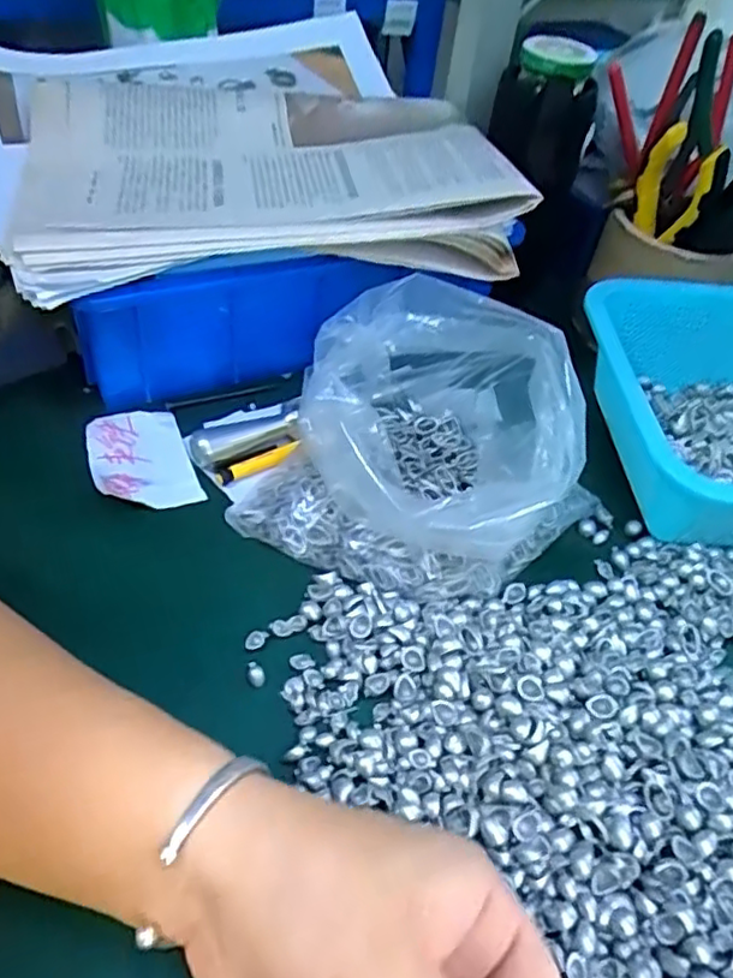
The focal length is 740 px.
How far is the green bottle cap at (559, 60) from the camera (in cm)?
46.4
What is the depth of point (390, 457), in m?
0.329
